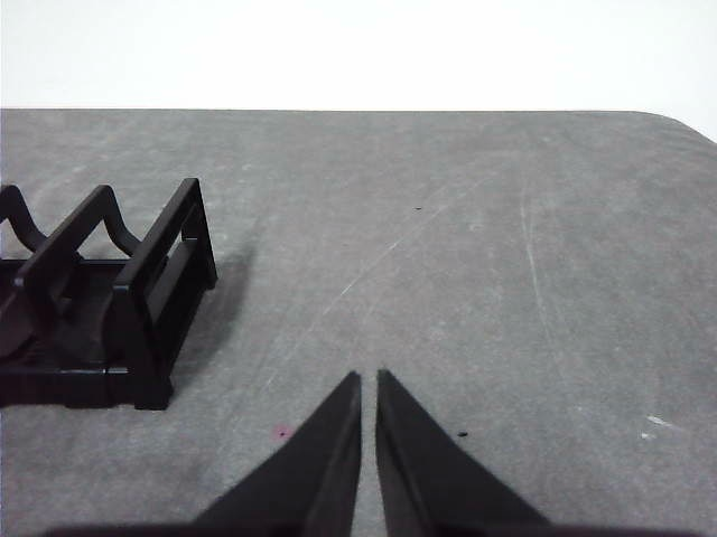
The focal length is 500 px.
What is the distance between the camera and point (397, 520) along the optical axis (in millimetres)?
94

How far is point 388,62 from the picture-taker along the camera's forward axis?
644 mm

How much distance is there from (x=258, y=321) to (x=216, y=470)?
10.5 centimetres

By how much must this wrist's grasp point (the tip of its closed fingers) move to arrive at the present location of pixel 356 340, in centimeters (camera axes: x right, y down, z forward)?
(-0.8, 1.6, 18.4)

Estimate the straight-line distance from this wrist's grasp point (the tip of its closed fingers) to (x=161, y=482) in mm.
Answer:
156

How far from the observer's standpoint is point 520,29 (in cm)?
62.3

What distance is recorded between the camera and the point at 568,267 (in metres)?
0.38

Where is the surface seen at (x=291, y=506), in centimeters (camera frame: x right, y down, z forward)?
(-1.0, 3.3, 7.0)

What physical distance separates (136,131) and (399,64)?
0.33 m

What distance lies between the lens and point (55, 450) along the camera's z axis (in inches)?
9.49

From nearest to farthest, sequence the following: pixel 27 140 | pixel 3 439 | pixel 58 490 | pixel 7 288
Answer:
pixel 58 490 < pixel 3 439 < pixel 7 288 < pixel 27 140

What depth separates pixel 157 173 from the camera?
504mm

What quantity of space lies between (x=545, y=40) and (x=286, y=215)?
421mm

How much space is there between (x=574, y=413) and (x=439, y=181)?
11.32 inches

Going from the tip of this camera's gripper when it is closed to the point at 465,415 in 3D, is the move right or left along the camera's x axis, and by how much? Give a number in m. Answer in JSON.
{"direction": "right", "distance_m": 0.050}

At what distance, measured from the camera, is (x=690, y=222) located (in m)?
0.44

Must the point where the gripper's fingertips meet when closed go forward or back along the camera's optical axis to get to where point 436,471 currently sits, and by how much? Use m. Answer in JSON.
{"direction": "back", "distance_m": 0.046}

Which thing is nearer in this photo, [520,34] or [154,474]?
[154,474]

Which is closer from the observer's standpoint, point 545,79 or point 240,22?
point 240,22

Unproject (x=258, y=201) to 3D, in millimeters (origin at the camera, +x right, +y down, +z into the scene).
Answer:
(-99, -59, 458)

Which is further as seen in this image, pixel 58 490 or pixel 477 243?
pixel 477 243

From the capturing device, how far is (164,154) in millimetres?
546

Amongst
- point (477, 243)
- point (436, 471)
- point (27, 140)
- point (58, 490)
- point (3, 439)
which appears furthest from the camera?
point (27, 140)

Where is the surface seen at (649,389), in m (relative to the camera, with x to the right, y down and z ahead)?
(0.154, 0.067, 0.277)

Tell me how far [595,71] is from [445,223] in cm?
38.2

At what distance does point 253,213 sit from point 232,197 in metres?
0.04

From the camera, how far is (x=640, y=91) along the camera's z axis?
26.15 inches
